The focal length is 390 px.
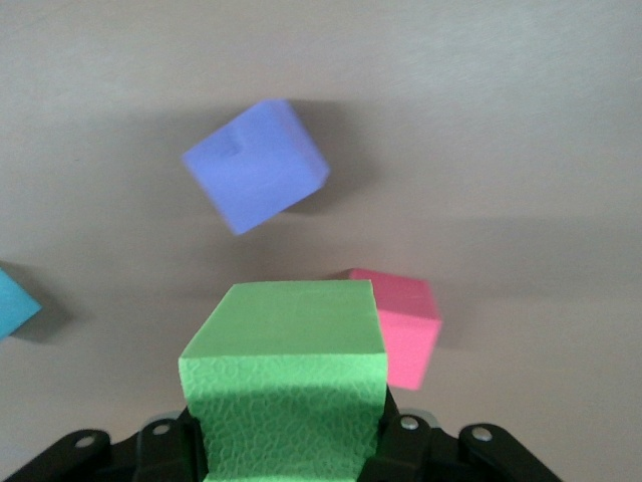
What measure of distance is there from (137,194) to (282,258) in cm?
12.6

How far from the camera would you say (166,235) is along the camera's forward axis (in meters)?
0.318

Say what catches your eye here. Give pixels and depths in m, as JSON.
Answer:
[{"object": "green block", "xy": [287, 345], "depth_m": 0.114}]

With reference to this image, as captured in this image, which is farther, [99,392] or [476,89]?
[99,392]

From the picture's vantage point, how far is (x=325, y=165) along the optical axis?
0.283 metres

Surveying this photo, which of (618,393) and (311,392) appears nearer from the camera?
(311,392)

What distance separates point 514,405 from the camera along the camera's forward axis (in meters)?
0.343

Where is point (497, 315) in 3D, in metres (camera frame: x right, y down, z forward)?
(0.140, 0.059, 0.313)

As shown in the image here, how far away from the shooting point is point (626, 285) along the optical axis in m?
0.291

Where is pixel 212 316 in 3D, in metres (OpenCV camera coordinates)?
(-0.039, 0.026, 0.136)

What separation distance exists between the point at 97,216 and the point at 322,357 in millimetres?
286

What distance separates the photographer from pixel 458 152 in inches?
10.60

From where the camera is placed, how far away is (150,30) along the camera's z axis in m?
0.262

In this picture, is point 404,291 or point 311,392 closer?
point 311,392

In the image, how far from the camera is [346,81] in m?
0.260

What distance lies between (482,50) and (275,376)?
238 millimetres

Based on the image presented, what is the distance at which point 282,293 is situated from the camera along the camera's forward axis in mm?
156

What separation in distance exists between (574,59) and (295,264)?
235mm
